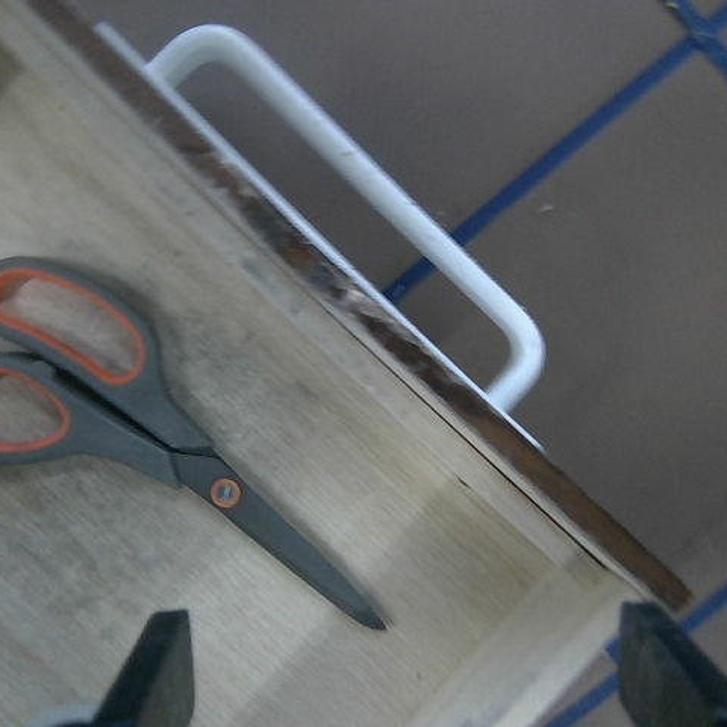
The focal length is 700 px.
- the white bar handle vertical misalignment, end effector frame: Up by 153 mm.
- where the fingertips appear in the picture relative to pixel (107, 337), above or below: Below.
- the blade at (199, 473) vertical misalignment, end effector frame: Up by 7 mm.
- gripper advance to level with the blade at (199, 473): 101 mm.
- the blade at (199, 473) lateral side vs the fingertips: Left.
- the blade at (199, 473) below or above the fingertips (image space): Above.
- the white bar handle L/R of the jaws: Left.
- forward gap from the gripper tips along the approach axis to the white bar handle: 82 mm.
